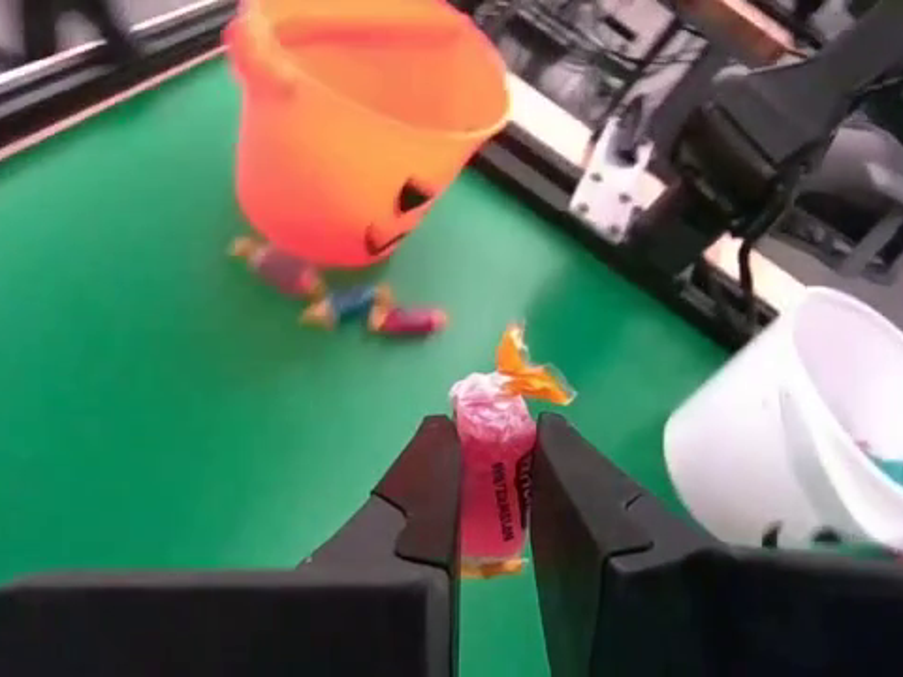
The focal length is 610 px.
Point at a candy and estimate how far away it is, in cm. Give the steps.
Pixel: (283, 269)
Edge pixels: (230, 247), (324, 291)
Apparent span = √((324 - 230)² + (291 - 247)²) = 104 px
Real span ≈ 5.7 cm
Depth = focal length × real span / apparent span = 610 × 5.7 / 104 = 33.4 cm
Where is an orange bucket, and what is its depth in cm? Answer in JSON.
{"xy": [369, 74], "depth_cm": 39.2}
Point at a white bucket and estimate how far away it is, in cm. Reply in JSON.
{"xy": [841, 348], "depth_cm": 37.4}
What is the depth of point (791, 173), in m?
0.39
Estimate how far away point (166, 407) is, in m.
0.28
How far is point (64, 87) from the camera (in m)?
0.34
